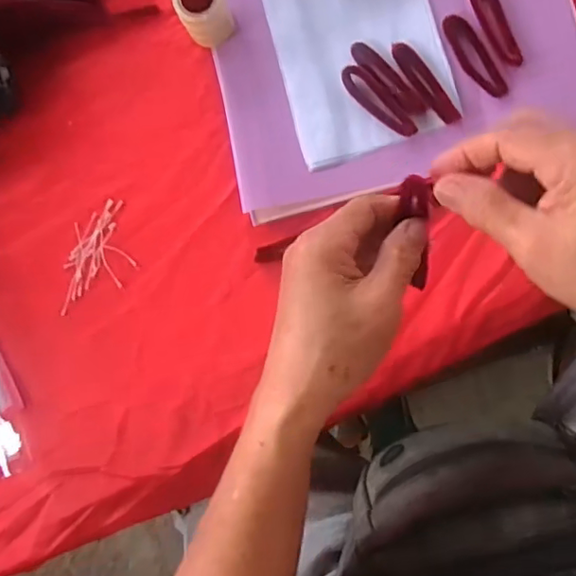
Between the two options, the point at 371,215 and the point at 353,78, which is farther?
the point at 353,78

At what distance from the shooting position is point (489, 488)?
1.071 ft

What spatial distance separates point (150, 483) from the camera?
0.427m

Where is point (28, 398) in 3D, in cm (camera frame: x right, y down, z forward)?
(-19.6, 8.5, 45.5)

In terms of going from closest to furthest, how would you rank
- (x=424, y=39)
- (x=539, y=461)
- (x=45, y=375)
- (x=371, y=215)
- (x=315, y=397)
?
(x=315, y=397), (x=371, y=215), (x=539, y=461), (x=424, y=39), (x=45, y=375)

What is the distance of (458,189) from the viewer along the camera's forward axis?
0.895ft

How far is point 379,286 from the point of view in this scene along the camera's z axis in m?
0.275

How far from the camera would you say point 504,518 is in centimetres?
31.3

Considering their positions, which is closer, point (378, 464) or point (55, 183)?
point (378, 464)

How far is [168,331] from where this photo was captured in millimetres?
440

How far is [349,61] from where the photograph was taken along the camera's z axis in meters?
0.419

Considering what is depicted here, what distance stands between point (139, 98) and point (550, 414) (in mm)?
413

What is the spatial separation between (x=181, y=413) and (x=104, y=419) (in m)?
0.058

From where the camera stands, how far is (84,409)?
43.9cm

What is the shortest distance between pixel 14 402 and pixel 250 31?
1.107 feet

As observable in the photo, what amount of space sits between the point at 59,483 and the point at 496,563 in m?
0.320

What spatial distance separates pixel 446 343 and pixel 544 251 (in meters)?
0.154

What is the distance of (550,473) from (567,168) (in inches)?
7.36

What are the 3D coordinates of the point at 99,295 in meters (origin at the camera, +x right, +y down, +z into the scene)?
(-0.143, 0.006, 0.454)

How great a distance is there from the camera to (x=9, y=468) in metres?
0.449

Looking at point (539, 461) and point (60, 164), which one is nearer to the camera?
point (539, 461)

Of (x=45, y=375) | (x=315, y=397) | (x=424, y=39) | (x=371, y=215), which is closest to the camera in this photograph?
(x=315, y=397)

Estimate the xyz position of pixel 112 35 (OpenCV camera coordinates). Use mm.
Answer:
(-135, -198, 460)
